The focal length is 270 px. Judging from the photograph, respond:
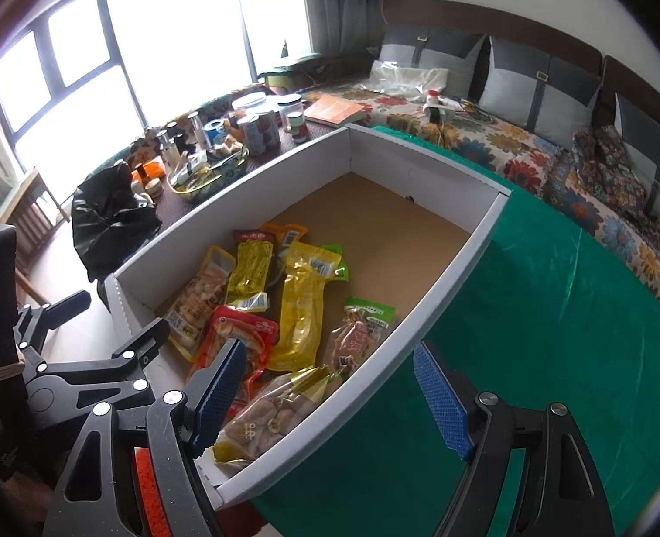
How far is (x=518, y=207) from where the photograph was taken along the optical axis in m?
0.421

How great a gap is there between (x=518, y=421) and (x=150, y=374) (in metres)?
0.278

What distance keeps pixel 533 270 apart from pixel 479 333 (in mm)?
162

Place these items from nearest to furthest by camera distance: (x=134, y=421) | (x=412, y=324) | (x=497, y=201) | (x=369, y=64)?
(x=134, y=421) < (x=412, y=324) < (x=497, y=201) < (x=369, y=64)

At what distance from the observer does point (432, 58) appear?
0.942 meters

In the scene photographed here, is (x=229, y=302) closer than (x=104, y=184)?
Yes

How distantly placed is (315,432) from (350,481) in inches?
4.38

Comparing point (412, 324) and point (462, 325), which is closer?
point (412, 324)

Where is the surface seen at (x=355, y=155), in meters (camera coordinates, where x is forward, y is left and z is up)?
(0.473, -0.048, 0.212)

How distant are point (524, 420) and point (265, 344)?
0.832 ft

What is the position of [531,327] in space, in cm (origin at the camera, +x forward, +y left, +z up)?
(28.1, -27.1, -7.9)

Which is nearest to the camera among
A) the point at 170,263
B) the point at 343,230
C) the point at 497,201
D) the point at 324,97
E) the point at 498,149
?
the point at 497,201

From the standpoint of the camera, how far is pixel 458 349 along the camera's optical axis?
280 millimetres

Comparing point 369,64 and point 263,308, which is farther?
point 369,64

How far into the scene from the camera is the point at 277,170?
0.391 metres

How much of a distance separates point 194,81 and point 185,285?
275.8cm

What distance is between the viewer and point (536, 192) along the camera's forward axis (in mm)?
632

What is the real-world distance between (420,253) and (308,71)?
1.370 meters

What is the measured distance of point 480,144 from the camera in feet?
2.371

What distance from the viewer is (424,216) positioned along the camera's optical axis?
413 millimetres

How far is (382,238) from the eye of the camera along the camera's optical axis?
39.1cm

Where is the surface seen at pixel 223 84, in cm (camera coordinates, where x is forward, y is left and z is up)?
(222.6, 113.8, 198.2)

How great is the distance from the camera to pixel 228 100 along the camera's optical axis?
1.030 metres
